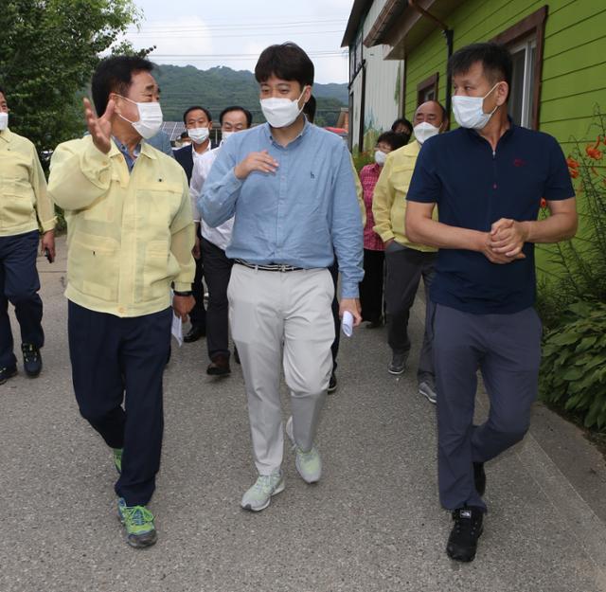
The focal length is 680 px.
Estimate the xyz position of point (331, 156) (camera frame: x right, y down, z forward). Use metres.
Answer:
(0.14, -0.67, 3.31)

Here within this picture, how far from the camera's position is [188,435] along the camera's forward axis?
436 centimetres

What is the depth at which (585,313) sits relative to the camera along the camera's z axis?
4.57 metres

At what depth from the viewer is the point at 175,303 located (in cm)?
348

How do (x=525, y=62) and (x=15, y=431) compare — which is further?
(x=525, y=62)

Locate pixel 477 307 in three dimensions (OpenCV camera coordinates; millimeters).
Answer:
(754, 49, 2957)

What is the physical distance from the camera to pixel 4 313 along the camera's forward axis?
17.6ft

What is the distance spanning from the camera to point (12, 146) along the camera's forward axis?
5.18 metres

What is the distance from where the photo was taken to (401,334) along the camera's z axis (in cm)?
553

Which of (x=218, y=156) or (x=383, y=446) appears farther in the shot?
(x=383, y=446)

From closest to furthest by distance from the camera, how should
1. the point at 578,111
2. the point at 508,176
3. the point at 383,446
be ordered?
1. the point at 508,176
2. the point at 383,446
3. the point at 578,111

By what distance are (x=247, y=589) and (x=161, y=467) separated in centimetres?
129

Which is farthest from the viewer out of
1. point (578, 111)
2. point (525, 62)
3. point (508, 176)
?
point (525, 62)

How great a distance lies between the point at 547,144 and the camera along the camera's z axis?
292cm

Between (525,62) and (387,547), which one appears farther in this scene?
(525,62)

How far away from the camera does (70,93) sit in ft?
55.7

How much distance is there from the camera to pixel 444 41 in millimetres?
10539

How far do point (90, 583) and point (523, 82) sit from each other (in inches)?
260

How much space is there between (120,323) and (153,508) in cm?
102

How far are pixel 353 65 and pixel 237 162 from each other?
29.6 m

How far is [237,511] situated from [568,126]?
4.59m

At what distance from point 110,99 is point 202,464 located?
2071 millimetres

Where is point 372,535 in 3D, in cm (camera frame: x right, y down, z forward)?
(32, 111, 317)
